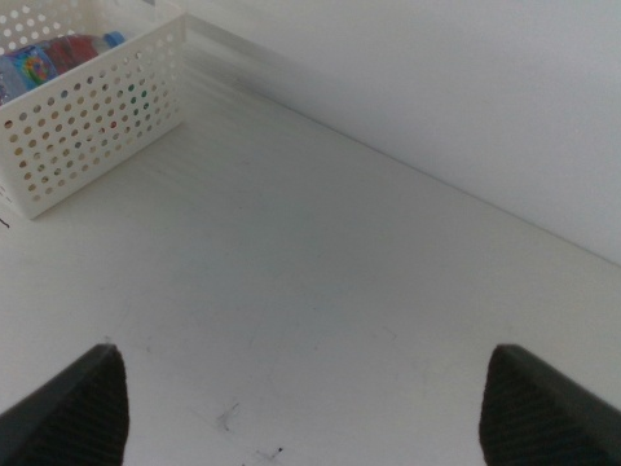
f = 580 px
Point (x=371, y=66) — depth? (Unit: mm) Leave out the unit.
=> 649
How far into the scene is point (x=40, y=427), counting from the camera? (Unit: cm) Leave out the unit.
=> 8.1
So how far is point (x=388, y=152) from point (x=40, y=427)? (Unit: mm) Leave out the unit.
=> 656
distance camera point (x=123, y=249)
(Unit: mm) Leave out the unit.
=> 597
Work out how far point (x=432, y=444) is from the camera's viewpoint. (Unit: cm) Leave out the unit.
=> 48.2
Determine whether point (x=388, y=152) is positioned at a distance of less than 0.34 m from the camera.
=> nope
